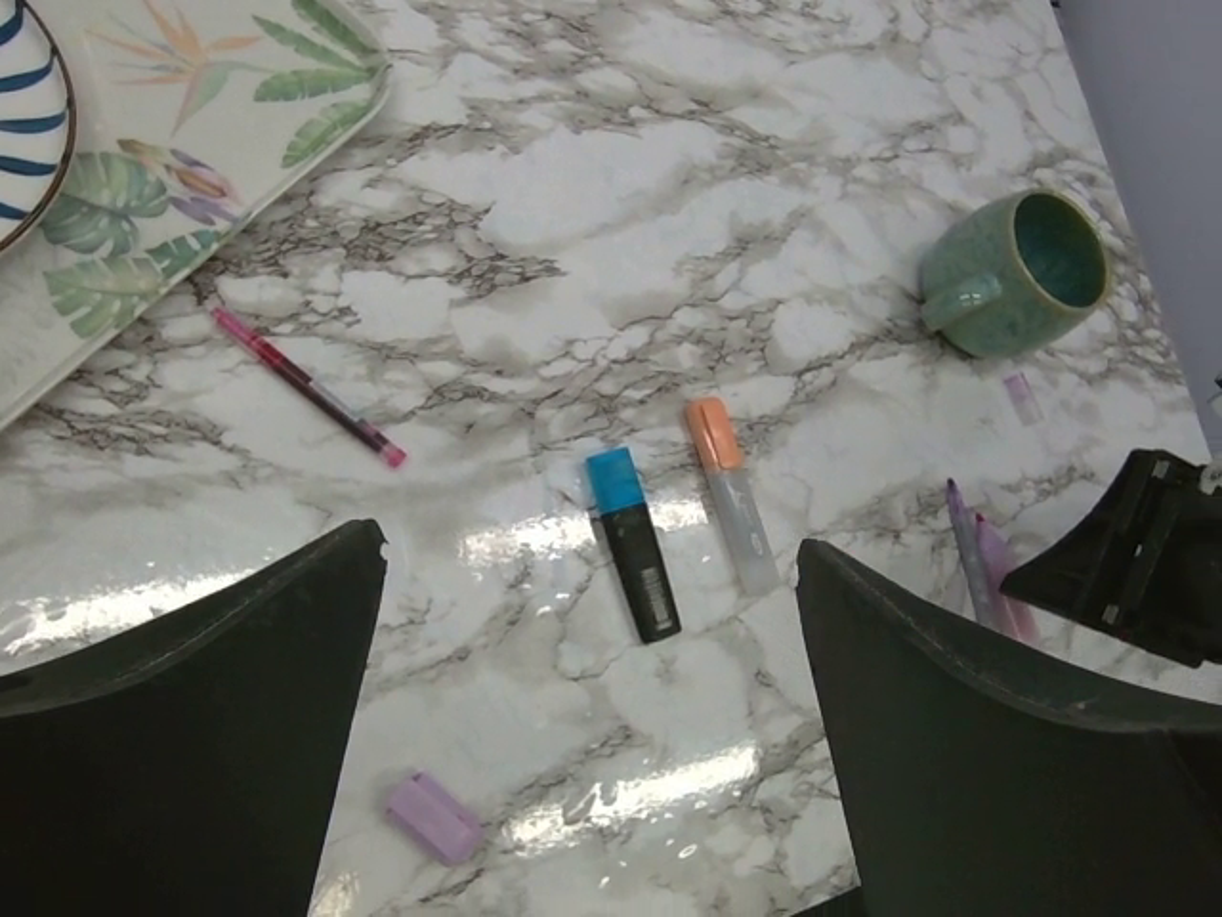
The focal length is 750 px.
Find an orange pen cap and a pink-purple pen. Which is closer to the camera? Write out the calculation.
Orange pen cap: pixel (711, 425), depth ≈ 43.5 cm
Pink-purple pen: pixel (260, 348), depth ≈ 36.2 cm
Compare the depths: 36.2 < 43.5
Closer to the camera: pink-purple pen
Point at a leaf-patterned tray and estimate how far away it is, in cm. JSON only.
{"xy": [210, 100], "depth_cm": 38.4}
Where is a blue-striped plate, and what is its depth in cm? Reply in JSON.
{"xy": [35, 90], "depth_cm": 34.0}
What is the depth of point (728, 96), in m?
0.53
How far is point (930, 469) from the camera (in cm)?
51.0
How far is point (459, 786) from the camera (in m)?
0.35
